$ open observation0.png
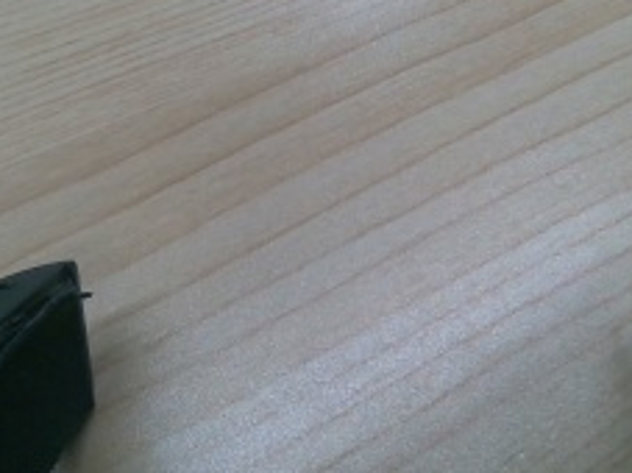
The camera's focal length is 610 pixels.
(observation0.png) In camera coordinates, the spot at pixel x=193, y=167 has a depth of 0.12m.
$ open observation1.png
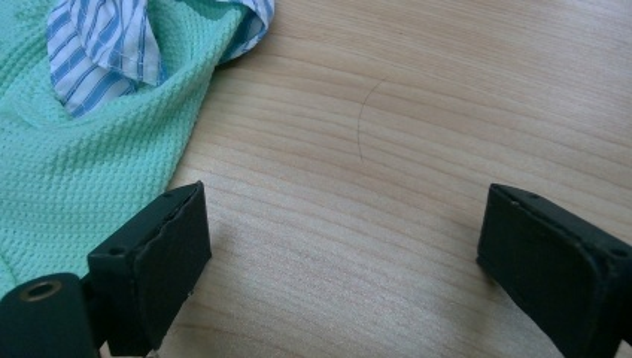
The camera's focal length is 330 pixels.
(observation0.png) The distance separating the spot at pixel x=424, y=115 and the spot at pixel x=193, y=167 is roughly 0.05m.
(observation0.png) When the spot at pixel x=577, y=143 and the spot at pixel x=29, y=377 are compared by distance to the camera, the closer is the spot at pixel x=29, y=377.
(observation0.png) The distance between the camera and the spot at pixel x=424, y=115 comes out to 0.12m.
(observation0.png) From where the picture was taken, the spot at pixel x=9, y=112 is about 0.12m away.
